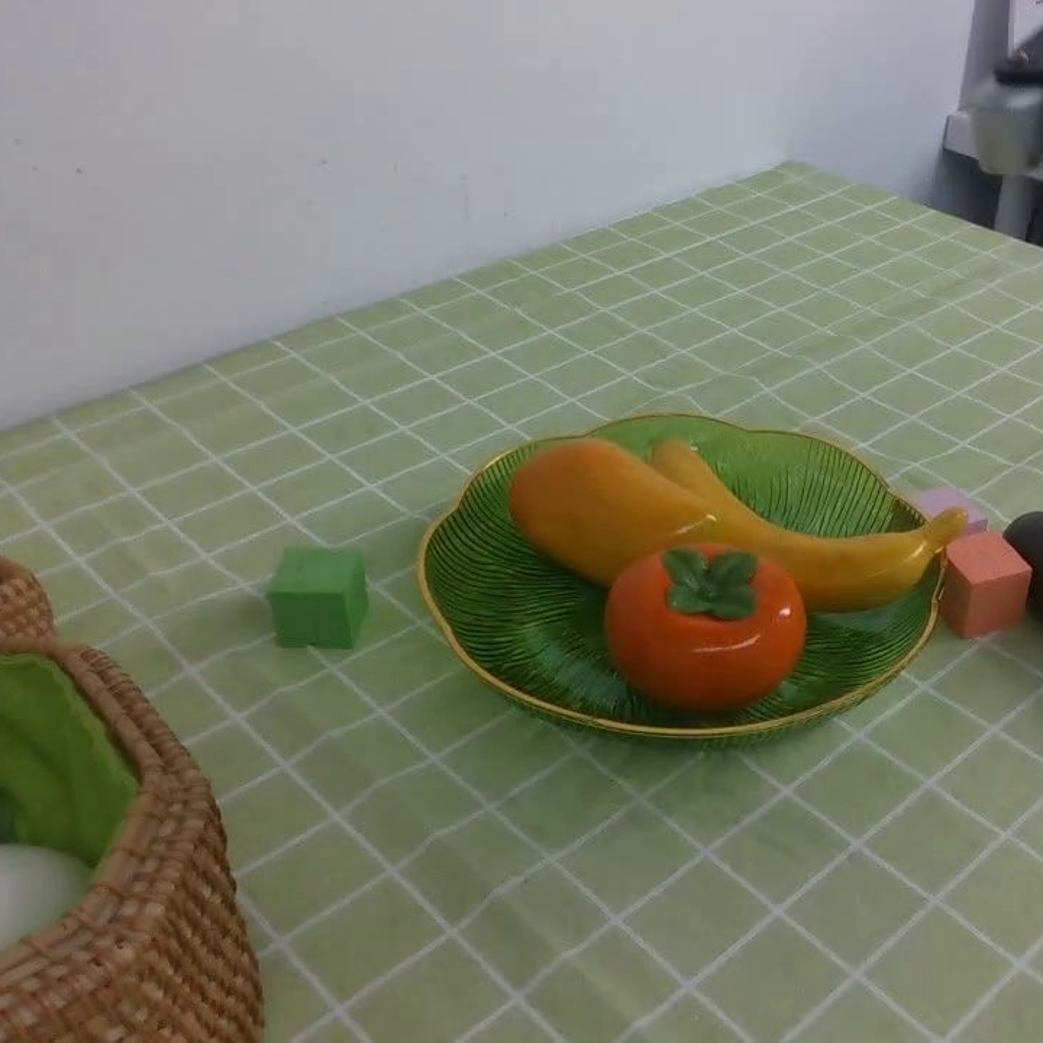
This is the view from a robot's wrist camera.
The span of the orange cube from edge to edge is 39mm.
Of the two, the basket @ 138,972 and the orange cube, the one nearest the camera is the basket.
